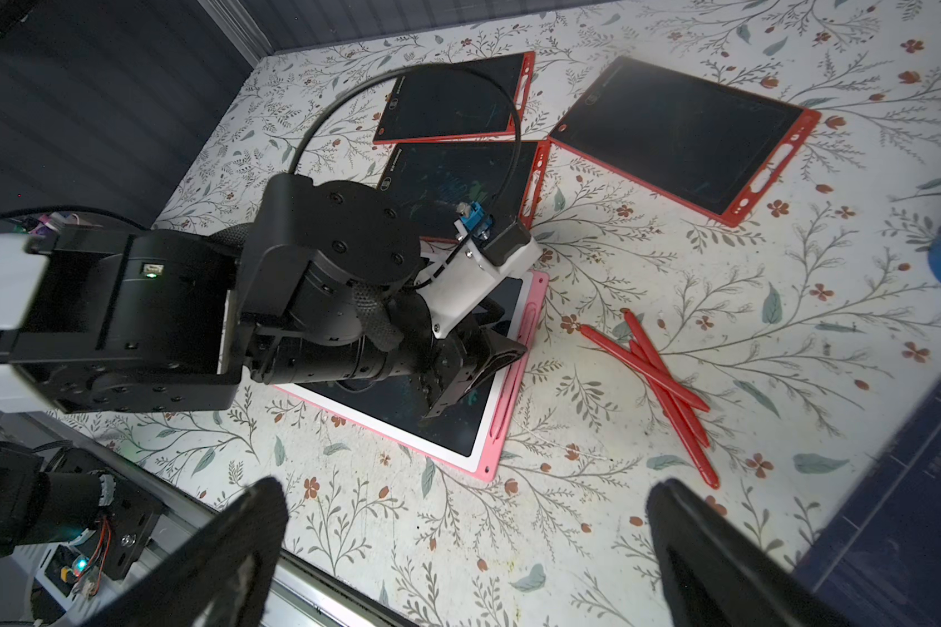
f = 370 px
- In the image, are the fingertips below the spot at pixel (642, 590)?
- No.
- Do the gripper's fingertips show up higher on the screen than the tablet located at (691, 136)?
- No.
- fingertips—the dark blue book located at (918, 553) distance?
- The fingertips are 0.299 m from the dark blue book located at (918, 553).
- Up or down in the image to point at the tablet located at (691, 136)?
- The answer is up.
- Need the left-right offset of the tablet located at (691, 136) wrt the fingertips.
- 0.224 m right to line up with the tablet located at (691, 136).
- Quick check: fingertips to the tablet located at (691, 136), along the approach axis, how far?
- 0.353 m from the fingertips.
